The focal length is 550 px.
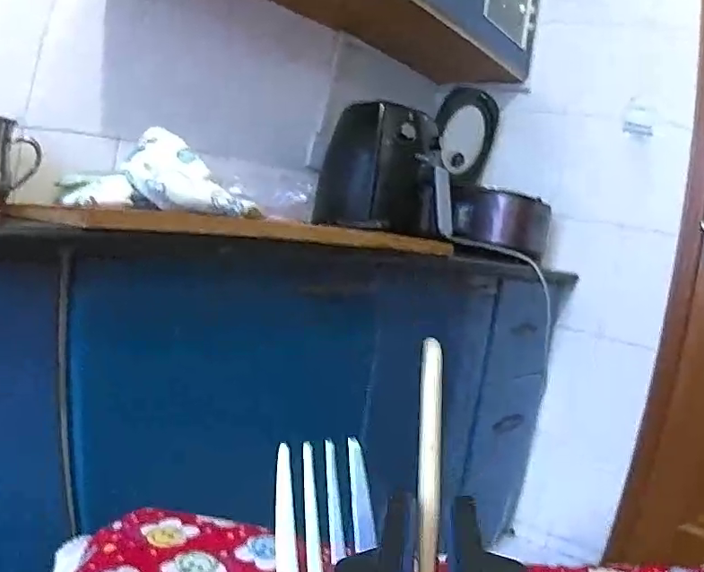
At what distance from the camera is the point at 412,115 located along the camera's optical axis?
1.101 m

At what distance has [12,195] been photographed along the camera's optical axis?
802 millimetres

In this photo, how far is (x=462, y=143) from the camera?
4.754ft

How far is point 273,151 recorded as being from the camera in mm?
1246

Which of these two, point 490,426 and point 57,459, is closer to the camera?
point 57,459

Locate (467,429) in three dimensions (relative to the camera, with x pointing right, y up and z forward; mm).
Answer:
(240, -301, 1115)

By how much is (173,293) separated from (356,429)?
398 millimetres

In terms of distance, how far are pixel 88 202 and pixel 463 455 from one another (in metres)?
0.899

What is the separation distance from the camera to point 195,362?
23.13 inches

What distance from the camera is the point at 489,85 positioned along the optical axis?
1547 mm

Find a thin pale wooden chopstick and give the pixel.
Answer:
(429, 434)

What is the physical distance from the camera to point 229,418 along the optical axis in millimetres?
632

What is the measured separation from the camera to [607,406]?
1.310 m

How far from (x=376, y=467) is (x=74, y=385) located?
0.552 metres

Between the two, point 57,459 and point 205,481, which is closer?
point 57,459

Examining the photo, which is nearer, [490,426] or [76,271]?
[76,271]

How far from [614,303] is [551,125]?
1.724 ft

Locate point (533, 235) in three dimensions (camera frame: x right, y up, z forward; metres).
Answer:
(0.437, 0.131, 1.302)
